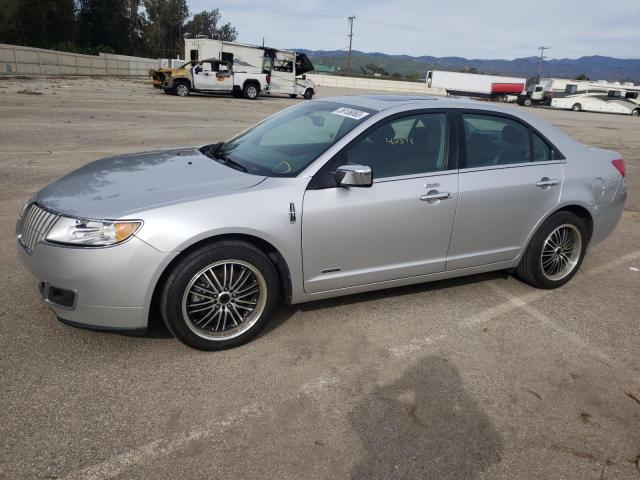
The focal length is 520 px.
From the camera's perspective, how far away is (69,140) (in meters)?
10.8

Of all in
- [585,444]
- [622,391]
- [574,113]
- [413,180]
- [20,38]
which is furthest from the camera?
[20,38]

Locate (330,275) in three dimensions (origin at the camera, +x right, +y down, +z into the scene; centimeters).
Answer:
(7, 25, 362)

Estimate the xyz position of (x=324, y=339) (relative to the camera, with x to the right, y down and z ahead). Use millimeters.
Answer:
(31, 691, 3594)

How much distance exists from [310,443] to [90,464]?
40.4 inches

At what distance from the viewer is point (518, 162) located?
4.30 meters

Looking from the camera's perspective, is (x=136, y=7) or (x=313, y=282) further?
(x=136, y=7)

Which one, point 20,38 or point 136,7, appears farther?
point 136,7

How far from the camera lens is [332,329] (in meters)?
3.73

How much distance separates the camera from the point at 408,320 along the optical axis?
3941 mm

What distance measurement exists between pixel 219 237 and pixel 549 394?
7.29 feet

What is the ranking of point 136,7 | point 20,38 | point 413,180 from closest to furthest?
point 413,180 < point 20,38 < point 136,7

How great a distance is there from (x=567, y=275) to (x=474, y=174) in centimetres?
153

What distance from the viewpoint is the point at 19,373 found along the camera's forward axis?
2.97 meters

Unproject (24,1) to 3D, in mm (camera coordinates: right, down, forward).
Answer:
(-29839, -24083, 52281)

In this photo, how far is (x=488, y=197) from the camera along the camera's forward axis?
4.06 metres

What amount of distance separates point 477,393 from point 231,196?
191cm

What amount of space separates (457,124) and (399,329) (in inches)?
65.9

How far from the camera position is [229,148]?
4332mm

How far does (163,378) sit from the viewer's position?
9.98 ft

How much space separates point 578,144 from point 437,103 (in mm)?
1535

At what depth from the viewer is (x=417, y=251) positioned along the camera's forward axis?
3.90 metres
